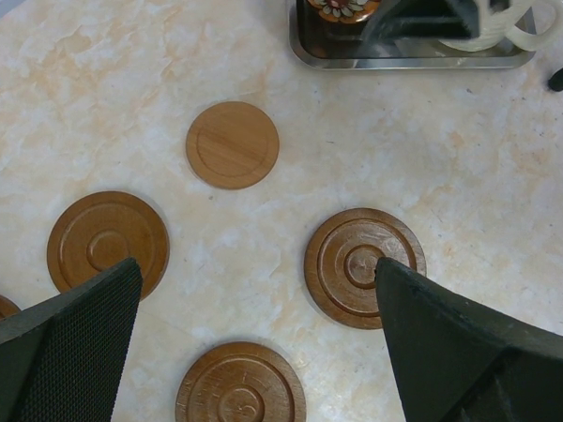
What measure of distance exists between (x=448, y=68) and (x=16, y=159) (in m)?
0.448

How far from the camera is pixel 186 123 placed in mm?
401

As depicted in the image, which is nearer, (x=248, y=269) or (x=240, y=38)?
(x=248, y=269)

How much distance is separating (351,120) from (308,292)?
0.176 metres

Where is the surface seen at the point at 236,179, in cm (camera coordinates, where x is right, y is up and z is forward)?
(-4.3, 3.0, 38.5)

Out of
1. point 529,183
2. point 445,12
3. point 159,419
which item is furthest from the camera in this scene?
point 529,183

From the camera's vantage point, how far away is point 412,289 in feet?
0.377

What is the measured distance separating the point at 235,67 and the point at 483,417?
1.304 feet

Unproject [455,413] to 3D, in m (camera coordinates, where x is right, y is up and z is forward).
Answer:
(0.038, -0.044, 0.090)

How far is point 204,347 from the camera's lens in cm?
35.4

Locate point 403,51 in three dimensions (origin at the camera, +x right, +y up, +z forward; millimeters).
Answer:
(126, 167, 431)

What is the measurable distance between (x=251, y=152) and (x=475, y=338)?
1.076 ft

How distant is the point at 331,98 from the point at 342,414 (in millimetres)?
298

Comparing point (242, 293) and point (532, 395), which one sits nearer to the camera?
point (532, 395)

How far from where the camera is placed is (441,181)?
404 millimetres

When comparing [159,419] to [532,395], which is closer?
[532,395]

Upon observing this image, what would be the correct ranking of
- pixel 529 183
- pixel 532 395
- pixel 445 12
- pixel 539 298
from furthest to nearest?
pixel 529 183 → pixel 539 298 → pixel 445 12 → pixel 532 395

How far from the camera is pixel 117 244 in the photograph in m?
0.362

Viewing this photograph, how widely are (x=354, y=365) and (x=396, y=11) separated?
28.1 cm

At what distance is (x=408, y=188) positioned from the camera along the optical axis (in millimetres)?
401

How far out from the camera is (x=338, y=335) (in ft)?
1.195

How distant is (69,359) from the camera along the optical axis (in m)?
0.089

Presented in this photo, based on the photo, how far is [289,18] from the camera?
0.434m
